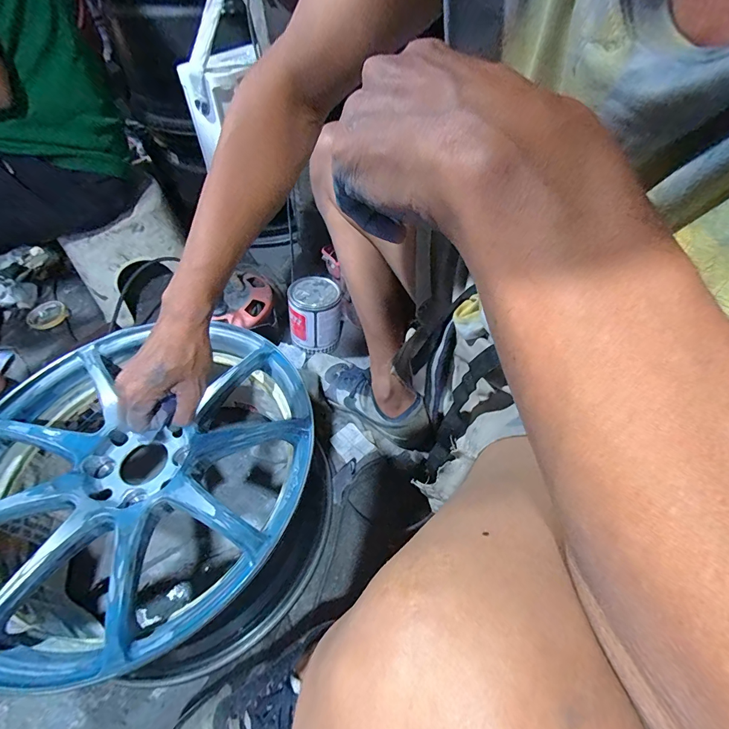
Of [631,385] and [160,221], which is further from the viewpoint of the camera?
[160,221]

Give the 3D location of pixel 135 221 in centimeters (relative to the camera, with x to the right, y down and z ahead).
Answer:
(-45.1, -28.2, 74.2)

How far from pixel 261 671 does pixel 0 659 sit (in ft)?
0.785

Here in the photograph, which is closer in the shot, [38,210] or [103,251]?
[38,210]

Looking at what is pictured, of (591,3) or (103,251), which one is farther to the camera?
(103,251)

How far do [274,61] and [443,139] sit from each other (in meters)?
0.288

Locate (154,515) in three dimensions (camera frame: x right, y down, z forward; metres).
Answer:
(-0.235, 0.168, 0.422)

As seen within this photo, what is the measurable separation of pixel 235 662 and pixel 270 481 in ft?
0.782

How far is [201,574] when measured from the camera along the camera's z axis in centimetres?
54.3

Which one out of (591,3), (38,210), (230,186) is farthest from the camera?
(38,210)

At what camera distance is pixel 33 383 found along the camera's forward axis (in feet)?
1.678

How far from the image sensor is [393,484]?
2.040 ft

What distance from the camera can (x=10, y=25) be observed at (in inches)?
20.09

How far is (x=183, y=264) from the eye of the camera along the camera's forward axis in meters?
0.369

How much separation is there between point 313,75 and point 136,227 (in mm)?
602

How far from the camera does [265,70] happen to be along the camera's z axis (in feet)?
1.068

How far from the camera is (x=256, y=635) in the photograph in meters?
0.482

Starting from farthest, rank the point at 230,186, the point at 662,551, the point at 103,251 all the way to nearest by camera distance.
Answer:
the point at 103,251 → the point at 230,186 → the point at 662,551

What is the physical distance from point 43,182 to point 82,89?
17.2 centimetres

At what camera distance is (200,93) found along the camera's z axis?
1.891 feet

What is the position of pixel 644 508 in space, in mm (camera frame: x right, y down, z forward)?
(62, 32, 83)

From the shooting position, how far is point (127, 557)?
1.216 feet

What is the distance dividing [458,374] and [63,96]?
720mm
